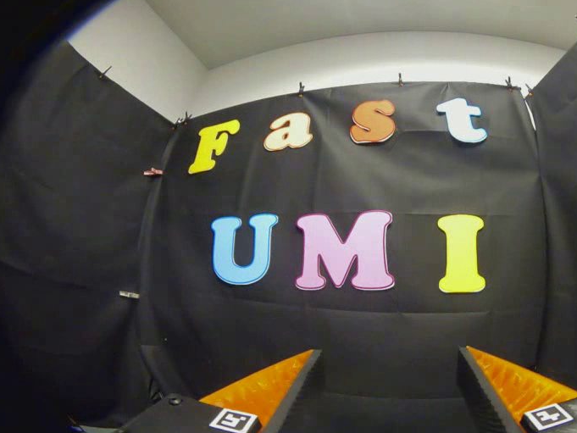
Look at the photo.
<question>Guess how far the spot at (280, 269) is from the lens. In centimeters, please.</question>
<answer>95</answer>
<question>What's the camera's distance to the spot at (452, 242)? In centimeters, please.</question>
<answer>74</answer>
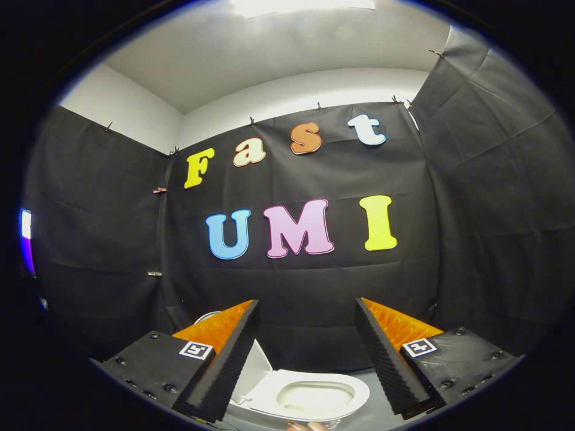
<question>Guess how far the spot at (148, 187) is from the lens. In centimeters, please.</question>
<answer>129</answer>
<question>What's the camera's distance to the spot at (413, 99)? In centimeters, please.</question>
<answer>86</answer>
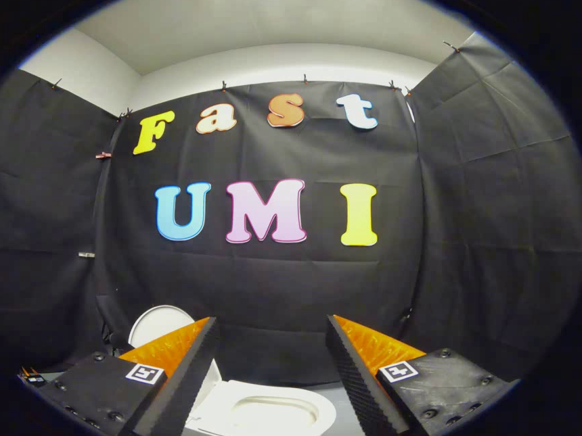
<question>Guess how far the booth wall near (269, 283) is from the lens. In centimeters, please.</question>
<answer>84</answer>
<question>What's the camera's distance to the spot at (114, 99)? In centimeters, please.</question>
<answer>154</answer>
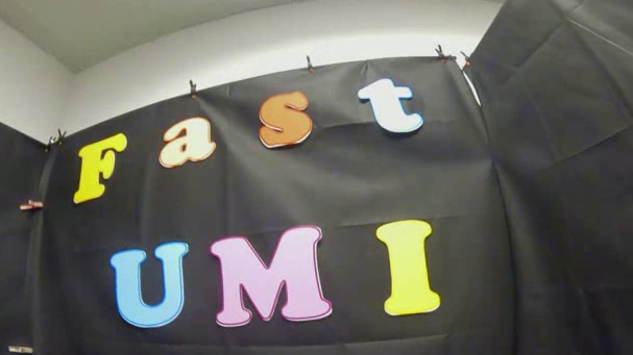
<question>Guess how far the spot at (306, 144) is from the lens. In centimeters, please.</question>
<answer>112</answer>
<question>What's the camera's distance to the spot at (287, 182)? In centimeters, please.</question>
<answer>105</answer>
